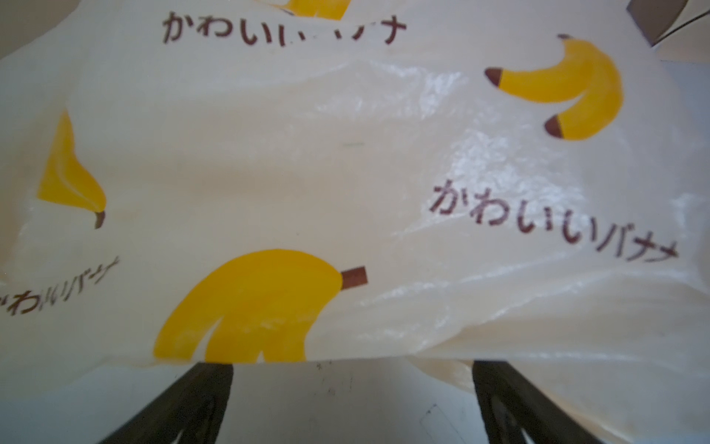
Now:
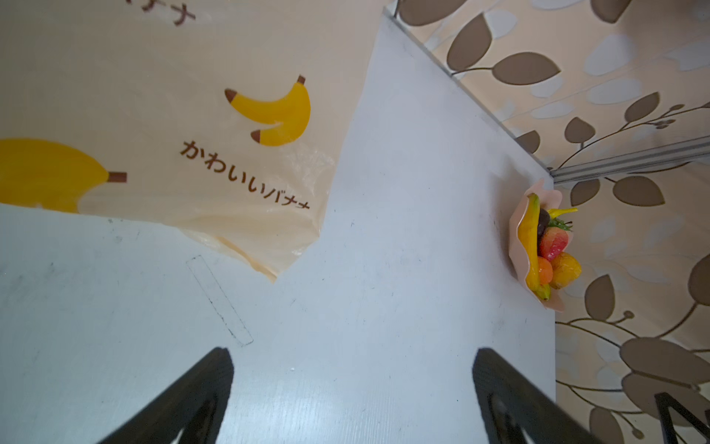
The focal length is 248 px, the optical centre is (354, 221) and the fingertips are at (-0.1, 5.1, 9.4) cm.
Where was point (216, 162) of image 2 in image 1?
[491, 206]
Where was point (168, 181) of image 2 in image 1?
[424, 265]
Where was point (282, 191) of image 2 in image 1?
[628, 227]
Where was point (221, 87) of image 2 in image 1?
[477, 69]
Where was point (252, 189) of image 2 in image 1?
[572, 239]
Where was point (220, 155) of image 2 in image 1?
[495, 190]
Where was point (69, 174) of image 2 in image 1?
[295, 292]
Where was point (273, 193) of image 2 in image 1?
[613, 236]
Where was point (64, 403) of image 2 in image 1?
out of view
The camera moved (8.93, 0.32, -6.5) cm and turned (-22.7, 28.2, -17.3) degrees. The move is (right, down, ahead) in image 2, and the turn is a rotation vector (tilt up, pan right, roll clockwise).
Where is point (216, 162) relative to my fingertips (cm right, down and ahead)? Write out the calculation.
In image 1: (491, 206)
Lens distortion: small
With the camera's turn undone = (491, 206) rotated by (22.7, -28.2, 17.3) degrees = (375, 131)
Parallax in x = 375 - 216 = 159 px
Pixels from centre = 375 - 354 = 21 px
Depth = (focal length · move right - pixels from centre · move ahead) / parallax = (248 · 8.93 - 21 · (-6.5)) / 159 = (2214.64 - (-136.5)) / 159 = 2351.14 / 159 = 14.8 cm
Right of the camera ≈ -8.2 cm
Down from the camera ≈ -3.3 cm
From the fingertips = (right, down, depth) - fingertips = (-8.2, -3.3, 14.8) - (-0.1, 5.1, 9.4) = (-8.1, -8.4, 5.4) cm
Between the fingers? no
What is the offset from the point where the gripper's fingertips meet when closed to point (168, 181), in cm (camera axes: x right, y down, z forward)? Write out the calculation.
In image 1: (424, 265)
Lens distortion: small
With the camera's turn undone = (424, 265) rotated by (22.7, -28.2, 17.3) degrees = (299, 165)
Parallax in x = 299 - 168 = 131 px
Pixels from centre = 299 - 354 = -55 px
Depth = (focal length · move right - pixels from centre · move ahead) / parallax = (248 · 8.93 - (-55) · (-6.5)) / 131 = (2214.64 - 357.5) / 131 = 1857.14 / 131 = 14.2 cm
Right of the camera ≈ -10.7 cm
Down from the camera ≈ -2.1 cm
From the fingertips = (right, down, depth) - fingertips = (-10.7, -2.1, 14.2) - (-0.1, 5.1, 9.4) = (-10.6, -7.2, 4.8) cm
Between the fingers? no
